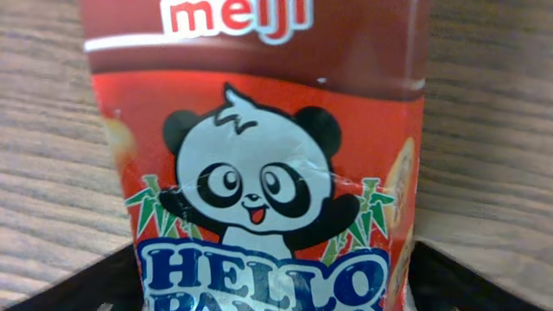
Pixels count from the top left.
Aligning the fingers with the red Hello Panda pouch at (258, 173), as seen in the wrist camera, takes a vertical move of 0.05 meters up.
The depth at the red Hello Panda pouch at (258, 173) is 0.05 meters.
